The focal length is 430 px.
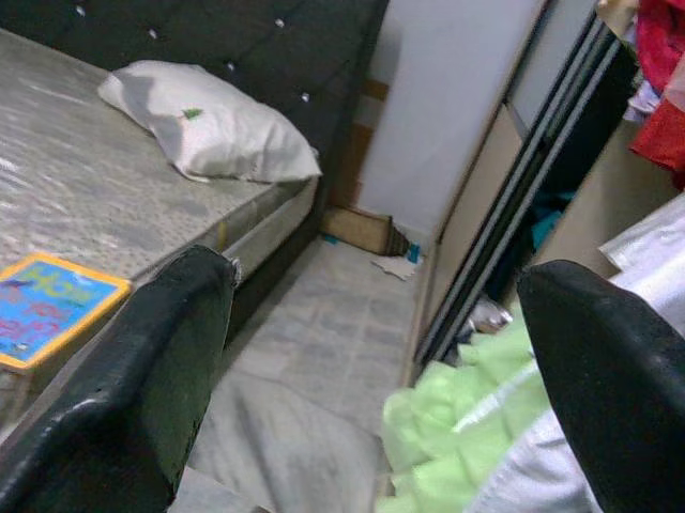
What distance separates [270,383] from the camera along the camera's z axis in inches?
43.42

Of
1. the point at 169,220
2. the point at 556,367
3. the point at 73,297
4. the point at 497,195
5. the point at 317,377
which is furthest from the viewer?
the point at 317,377

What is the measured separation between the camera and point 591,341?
2.98 inches

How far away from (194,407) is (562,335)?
72mm

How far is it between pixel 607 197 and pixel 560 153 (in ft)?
0.48

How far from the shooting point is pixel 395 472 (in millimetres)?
774

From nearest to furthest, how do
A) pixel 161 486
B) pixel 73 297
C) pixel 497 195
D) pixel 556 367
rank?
pixel 161 486 → pixel 556 367 → pixel 73 297 → pixel 497 195

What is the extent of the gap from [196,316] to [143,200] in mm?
892

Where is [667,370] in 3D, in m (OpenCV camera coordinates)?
(0.046, 0.017, 0.062)

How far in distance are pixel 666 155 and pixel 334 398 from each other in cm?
87.6

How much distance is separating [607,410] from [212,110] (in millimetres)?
1093

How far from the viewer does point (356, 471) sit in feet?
3.18

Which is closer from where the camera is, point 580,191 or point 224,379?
point 580,191

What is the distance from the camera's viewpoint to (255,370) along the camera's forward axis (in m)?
1.12

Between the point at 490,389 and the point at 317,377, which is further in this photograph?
the point at 317,377

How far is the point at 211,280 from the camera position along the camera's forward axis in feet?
0.28

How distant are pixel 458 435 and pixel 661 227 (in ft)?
1.34

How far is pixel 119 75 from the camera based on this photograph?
48.39 inches

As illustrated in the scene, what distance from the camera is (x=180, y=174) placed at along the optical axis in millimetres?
1021

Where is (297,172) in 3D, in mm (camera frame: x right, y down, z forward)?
(-123, -208, 1146)

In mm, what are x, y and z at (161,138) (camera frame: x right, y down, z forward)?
(-448, -278, 1066)

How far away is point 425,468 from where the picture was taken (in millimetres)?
645

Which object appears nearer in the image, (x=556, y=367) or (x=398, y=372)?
(x=556, y=367)
